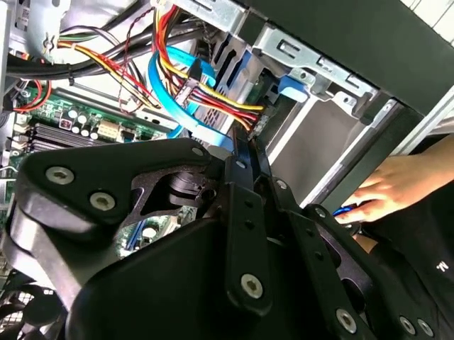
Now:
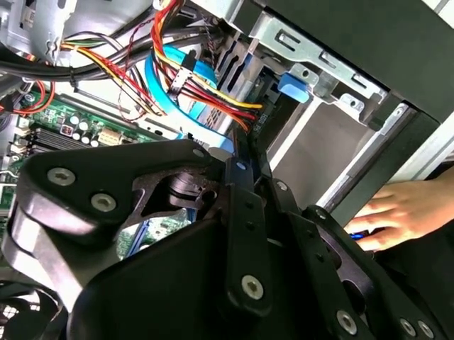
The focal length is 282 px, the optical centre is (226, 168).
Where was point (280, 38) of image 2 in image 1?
[281, 47]
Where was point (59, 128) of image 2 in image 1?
[58, 122]
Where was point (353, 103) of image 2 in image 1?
[346, 99]
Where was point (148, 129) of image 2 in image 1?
[146, 118]
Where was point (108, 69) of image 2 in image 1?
[106, 65]
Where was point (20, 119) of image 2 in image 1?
[17, 115]
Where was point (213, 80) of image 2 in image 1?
[213, 75]
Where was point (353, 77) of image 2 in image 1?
[347, 79]
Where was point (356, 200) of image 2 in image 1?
[348, 186]
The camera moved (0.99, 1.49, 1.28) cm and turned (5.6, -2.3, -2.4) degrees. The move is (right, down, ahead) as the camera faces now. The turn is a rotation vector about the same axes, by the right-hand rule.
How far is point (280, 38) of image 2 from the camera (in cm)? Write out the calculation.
Match in image 1: (281, 47)
Lens distortion: small
With the camera's turn undone = (281, 47) rotated by (-5.6, 2.3, 2.4) degrees = (295, 80)
Parallax in y = 80 - 38 = 42 px
Pixels from centre = 80 - 168 = -88 px
Depth = (focal length × move down - pixels from centre × move ahead) / parallax = (282 × 1.49 - (-88) × 1.28) / 42 = (420.18 - (-112.64)) / 42 = 532.82 / 42 = 12.7 cm
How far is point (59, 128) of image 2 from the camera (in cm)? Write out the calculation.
Match in image 1: (58, 122)
Lens distortion: small
With the camera's turn undone = (58, 122) rotated by (-5.6, 2.3, 2.4) degrees = (76, 144)
Parallax in x = 76 - 59 = 17 px
Pixels from centre = 76 - 226 = -150 px
Depth = (focal length × move right - pixels from centre × move ahead) / parallax = (282 × 0.99 - (-150) × 1.28) / 17 = (279.18 - (-192)) / 17 = 471.18 / 17 = 27.7 cm
